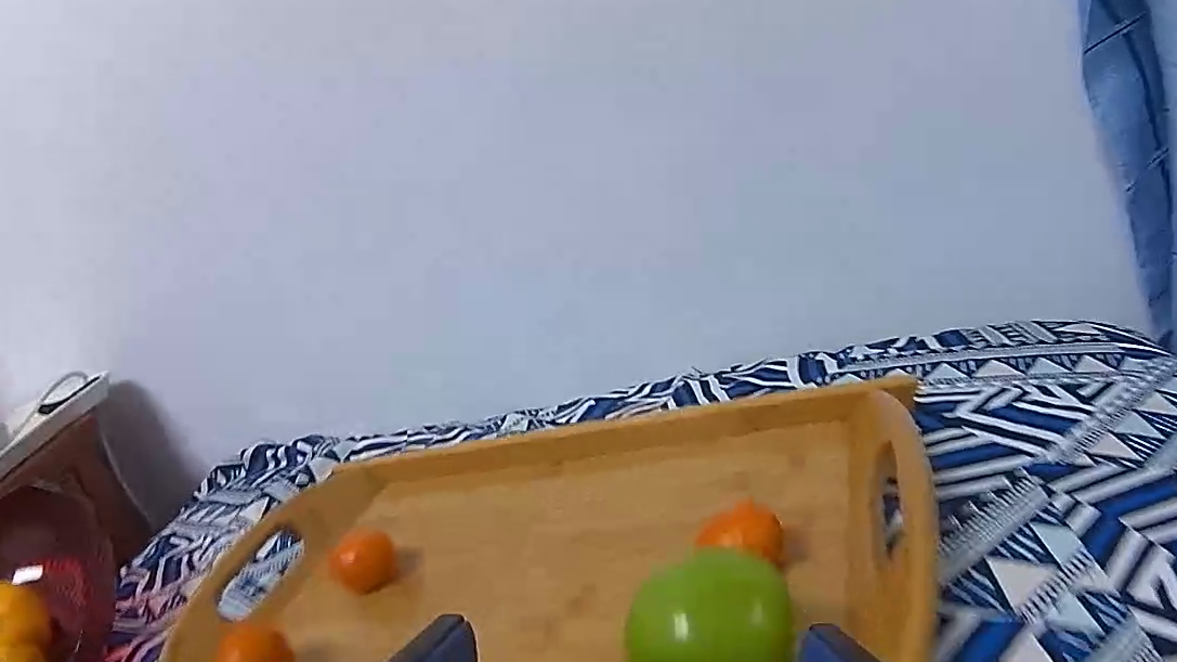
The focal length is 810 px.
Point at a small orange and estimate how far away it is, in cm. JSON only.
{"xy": [743, 526], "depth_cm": 32.0}
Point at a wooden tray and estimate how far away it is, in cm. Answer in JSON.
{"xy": [532, 535], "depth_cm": 41.1}
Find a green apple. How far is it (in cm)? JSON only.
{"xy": [706, 624], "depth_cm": 23.7}
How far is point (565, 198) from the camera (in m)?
0.600
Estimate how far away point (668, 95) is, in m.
0.555
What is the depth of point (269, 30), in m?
0.553
